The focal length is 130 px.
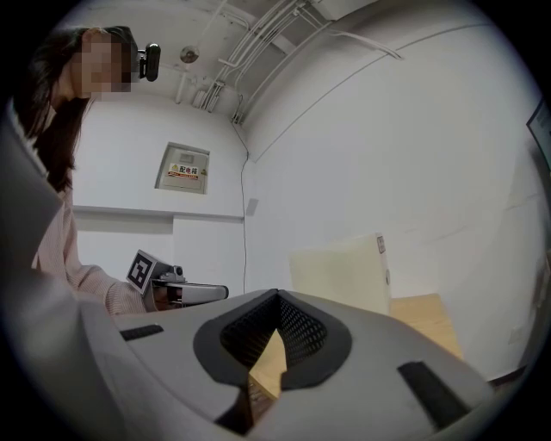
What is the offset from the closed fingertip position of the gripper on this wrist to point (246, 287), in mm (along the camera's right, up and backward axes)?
(-272, -555, -1020)

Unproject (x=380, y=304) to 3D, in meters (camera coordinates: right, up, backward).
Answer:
(0.187, -0.148, -0.173)

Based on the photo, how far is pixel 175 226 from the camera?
2.976 feet

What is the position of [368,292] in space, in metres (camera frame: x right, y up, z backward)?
(0.170, -0.130, -0.193)

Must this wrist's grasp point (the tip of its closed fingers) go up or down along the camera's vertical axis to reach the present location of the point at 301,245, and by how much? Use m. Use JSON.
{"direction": "down", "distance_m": 0.114}

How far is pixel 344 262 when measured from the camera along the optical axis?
238 mm

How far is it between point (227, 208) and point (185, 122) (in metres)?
1.215

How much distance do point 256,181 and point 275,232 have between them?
61.9cm

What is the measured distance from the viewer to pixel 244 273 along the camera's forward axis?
3.797 feet

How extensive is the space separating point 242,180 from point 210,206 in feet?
1.590

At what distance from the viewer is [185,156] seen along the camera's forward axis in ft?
3.584

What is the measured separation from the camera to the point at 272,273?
108.7cm

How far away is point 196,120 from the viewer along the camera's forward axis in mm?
1240

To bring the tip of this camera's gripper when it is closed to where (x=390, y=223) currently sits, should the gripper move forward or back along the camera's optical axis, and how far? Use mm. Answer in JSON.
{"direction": "forward", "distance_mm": 400}

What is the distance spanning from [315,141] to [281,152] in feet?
1.132

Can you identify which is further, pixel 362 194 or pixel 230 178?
pixel 230 178

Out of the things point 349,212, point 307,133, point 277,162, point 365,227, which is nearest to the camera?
point 365,227

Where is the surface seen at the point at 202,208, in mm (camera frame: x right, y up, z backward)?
(-651, 124, -1057)

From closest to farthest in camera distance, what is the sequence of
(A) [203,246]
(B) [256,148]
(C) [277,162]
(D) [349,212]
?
(D) [349,212] → (A) [203,246] → (C) [277,162] → (B) [256,148]

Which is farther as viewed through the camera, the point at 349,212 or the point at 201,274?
the point at 201,274

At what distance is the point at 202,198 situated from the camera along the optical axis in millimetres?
1080

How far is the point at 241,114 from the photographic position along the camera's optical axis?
1.545m

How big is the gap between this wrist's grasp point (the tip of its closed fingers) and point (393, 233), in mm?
676

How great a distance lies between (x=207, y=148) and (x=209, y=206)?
0.713m

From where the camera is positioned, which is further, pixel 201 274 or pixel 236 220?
pixel 236 220

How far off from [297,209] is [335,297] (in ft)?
2.423

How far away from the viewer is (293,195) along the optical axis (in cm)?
97.6
